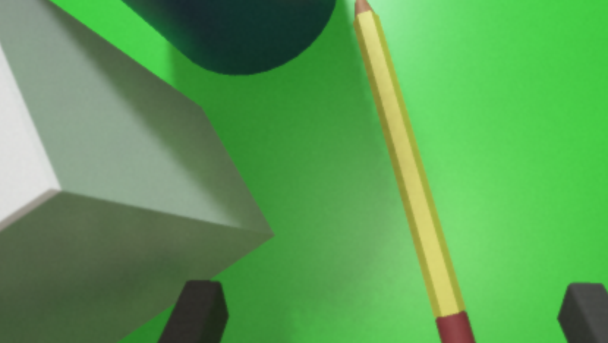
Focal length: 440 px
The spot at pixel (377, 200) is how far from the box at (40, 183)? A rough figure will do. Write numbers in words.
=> Ten centimetres
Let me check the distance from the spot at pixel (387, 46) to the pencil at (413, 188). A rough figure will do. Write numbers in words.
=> Six centimetres
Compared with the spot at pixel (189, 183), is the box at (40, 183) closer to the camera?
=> Yep
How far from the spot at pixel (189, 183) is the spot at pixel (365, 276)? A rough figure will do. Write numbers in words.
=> Seven centimetres
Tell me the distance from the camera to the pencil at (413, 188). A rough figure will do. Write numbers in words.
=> Fourteen centimetres
